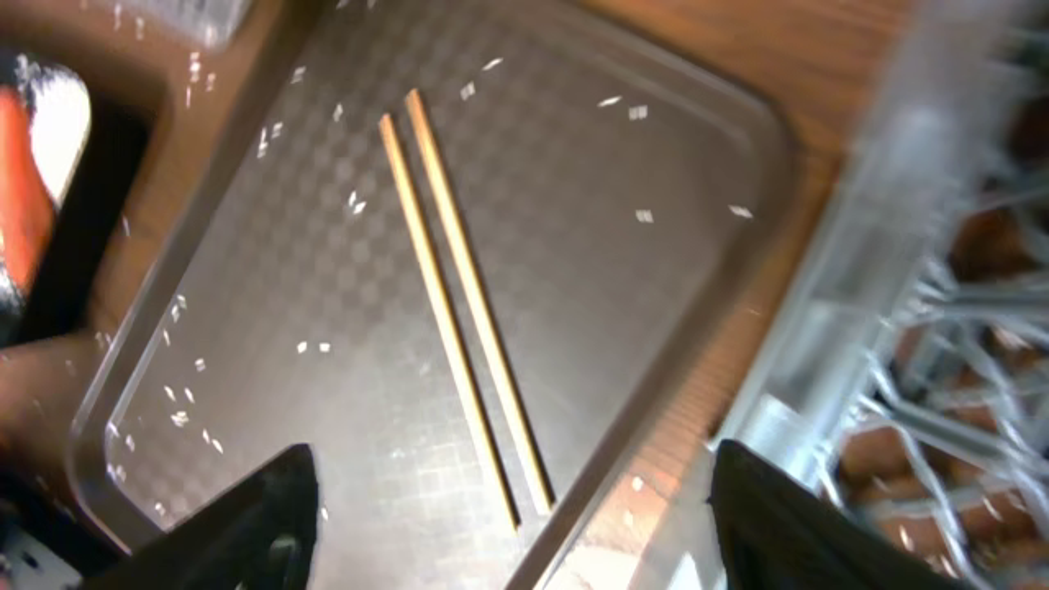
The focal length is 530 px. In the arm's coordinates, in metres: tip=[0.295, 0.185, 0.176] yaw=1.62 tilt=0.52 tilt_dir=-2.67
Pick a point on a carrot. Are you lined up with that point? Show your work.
Carrot: at (27, 212)
Where the gripper would land: (603, 377)
Offset right in the image: about -0.372 m
Offset up in the image: about 0.097 m
Image right, in the arm's axes = (cos(yaw), sin(yaw)) = (cos(1.62), sin(1.62)) = (-0.049, 0.999)
Image up, in the arm's axes = (-sin(yaw), cos(yaw)) = (-0.999, -0.049)
Move = offset right * image right + offset up * image up = -0.372 * (-0.049, 0.999) + 0.097 * (-0.999, -0.049) = (-0.079, -0.376) m
New position = tip + move = (0.295, 0.185) + (-0.079, -0.376) = (0.216, -0.191) m
Length of the move = sqrt((-0.079)^2 + (-0.376)^2) = 0.384 m
Lined up (within 0.02 m)? 0.384 >= 0.02, so no
